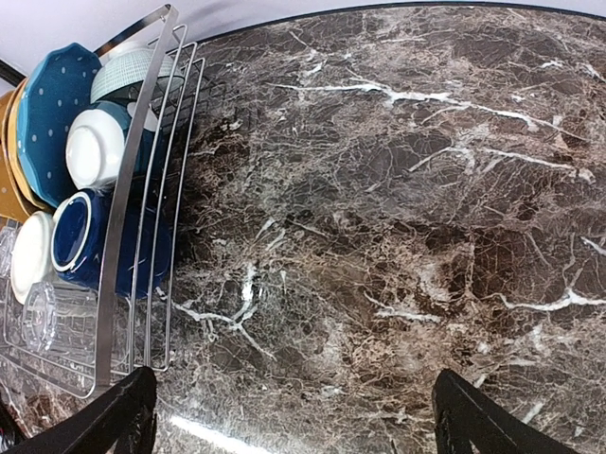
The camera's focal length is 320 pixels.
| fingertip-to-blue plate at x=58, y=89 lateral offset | Left by 238 mm |
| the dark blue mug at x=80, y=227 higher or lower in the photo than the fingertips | Higher |
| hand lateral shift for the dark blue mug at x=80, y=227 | Left by 173 mm |
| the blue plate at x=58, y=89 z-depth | 246 mm |
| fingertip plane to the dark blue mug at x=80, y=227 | 139 mm |
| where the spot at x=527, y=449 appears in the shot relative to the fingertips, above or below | Below |
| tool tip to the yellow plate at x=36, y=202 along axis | 189 mm |
